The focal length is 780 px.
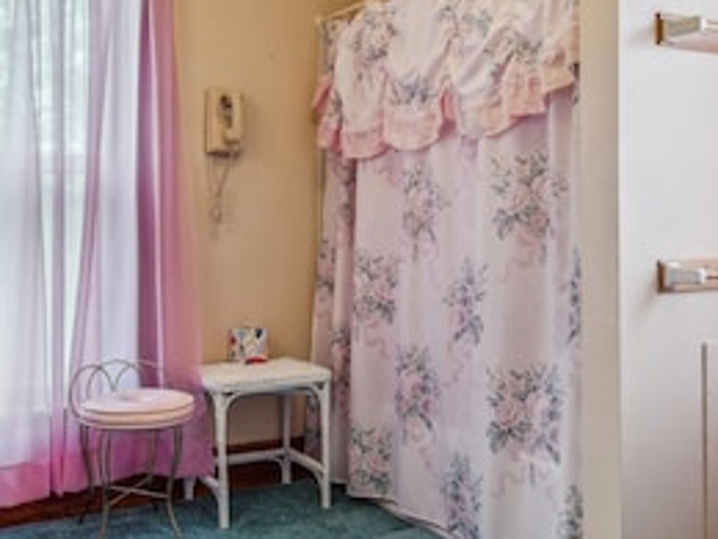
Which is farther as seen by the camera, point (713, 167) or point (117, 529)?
point (117, 529)

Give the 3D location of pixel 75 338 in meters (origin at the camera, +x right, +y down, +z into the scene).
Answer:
(-1.05, 0.25, 2.84)

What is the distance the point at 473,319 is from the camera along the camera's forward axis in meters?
2.66

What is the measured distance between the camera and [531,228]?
2.45 meters

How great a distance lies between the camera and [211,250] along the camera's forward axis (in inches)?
126

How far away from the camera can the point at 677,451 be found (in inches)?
83.5

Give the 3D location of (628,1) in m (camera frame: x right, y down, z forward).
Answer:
(0.67, -0.68, 1.97)

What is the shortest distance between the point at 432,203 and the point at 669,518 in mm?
1249

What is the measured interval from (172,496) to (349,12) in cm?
209

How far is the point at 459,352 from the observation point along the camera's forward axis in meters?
2.72

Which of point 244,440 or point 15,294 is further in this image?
point 244,440

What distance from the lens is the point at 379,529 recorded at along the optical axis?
2880 millimetres

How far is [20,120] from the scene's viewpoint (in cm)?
269

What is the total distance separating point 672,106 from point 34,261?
2.14 m

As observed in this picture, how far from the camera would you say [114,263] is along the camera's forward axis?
292 cm

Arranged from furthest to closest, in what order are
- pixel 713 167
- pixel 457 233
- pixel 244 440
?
pixel 244 440
pixel 457 233
pixel 713 167

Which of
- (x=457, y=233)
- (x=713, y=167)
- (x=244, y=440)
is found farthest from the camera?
(x=244, y=440)

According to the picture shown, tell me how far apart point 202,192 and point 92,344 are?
0.75 meters

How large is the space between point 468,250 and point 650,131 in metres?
0.80

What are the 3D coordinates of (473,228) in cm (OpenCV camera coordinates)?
(38, -15, 265)

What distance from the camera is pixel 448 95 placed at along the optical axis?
8.83 feet

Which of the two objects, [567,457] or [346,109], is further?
[346,109]

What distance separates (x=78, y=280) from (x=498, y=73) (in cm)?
167
